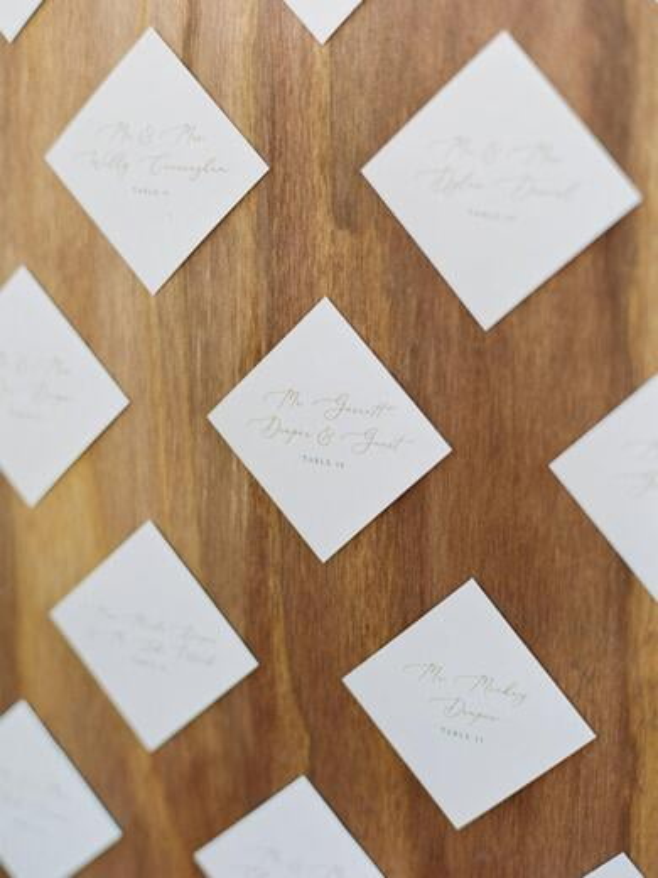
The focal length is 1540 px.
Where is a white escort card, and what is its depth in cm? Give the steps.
Pixel: (498, 181)
Opposite edges: (474, 59), (522, 299)
Size in pixels = sqrt((522 - 474)**2 + (299 - 59)**2) = 245 px
Real size ~ 7.1 cm
Distance from the camera = focal length * real size / size in pixels = 1540 * 7.1 / 245 = 44.6 cm
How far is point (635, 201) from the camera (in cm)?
43.2
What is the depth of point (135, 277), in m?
0.51
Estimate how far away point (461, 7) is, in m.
0.44
